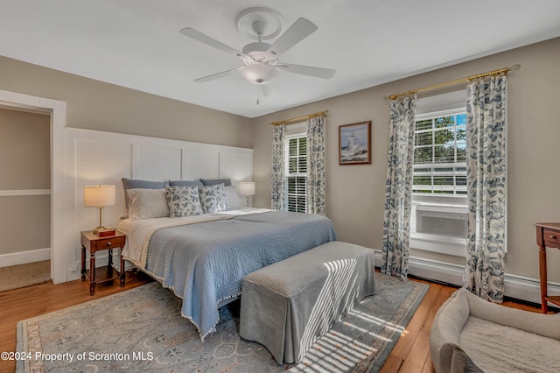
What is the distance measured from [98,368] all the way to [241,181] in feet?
12.3

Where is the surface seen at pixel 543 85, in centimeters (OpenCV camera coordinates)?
(257, -99, 246)

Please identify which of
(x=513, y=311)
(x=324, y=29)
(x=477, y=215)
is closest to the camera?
(x=513, y=311)

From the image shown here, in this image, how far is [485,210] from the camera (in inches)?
104

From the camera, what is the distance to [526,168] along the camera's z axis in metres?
2.54

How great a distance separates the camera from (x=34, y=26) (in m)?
2.23

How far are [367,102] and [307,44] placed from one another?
1577mm

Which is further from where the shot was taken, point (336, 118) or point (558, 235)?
point (336, 118)

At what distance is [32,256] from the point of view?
12.3 ft

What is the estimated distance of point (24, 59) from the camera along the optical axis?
2.82 meters

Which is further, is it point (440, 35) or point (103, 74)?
point (103, 74)

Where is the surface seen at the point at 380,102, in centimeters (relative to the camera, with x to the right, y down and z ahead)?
(141, -117, 354)

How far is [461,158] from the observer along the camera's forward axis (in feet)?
9.71

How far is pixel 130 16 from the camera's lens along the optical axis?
2.07 metres

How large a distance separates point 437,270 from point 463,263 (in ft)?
0.91

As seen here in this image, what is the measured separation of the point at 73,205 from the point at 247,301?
8.86 ft

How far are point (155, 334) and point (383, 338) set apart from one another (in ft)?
6.00

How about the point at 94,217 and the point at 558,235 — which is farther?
the point at 94,217

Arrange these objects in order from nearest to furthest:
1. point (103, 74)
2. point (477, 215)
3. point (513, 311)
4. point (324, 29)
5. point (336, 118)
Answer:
point (513, 311), point (324, 29), point (477, 215), point (103, 74), point (336, 118)

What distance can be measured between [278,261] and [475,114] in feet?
8.62

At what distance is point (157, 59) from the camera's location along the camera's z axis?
281 centimetres

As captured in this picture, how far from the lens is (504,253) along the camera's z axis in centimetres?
261

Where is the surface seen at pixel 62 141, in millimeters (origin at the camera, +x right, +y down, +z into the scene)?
(-2624, -544, 3041)
